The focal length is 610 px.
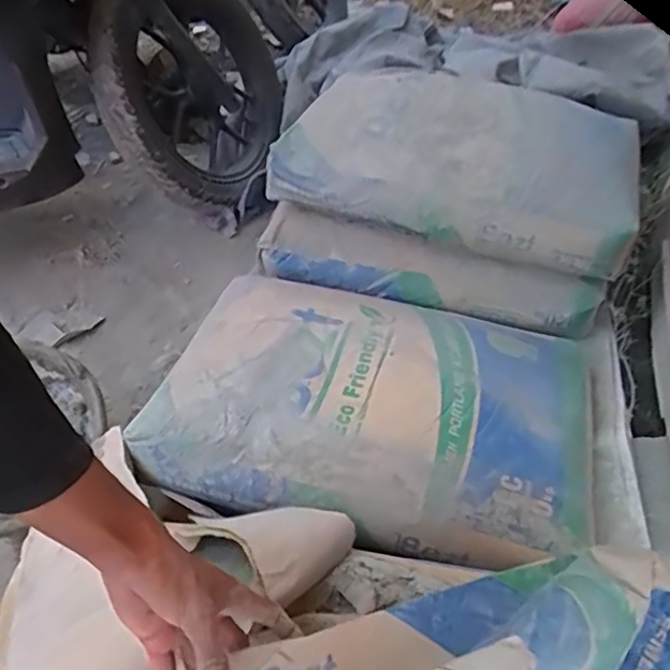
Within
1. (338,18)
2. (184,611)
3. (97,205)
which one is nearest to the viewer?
(184,611)

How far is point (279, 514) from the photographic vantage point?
0.71m

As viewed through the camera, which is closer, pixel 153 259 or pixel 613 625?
pixel 613 625

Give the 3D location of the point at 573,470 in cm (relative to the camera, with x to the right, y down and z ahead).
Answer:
(28.6, 16.2, 72.4)

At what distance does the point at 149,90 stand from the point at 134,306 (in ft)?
1.42

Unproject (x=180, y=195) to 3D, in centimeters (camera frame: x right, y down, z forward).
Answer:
(-31.3, -28.2, 122.8)

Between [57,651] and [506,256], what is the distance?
0.78 meters

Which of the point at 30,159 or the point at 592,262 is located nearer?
the point at 592,262

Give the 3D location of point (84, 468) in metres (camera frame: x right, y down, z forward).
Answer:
(-0.172, 0.092, 0.416)

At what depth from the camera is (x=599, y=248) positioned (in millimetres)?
851

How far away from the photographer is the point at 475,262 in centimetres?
93.8

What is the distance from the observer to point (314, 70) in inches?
61.29

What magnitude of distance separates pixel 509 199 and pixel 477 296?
164mm

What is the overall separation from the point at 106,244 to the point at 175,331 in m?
0.35

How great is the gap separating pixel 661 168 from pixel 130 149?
1.16m

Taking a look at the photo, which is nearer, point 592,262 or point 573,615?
point 573,615

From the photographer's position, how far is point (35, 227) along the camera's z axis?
1.38m

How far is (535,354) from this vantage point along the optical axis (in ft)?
2.94

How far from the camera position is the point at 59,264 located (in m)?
1.27

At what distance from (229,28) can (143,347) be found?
2.384 ft

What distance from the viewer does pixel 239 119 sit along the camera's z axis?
1457 mm

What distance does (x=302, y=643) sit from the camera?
432mm

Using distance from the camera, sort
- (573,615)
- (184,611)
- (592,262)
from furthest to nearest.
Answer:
(592,262), (184,611), (573,615)
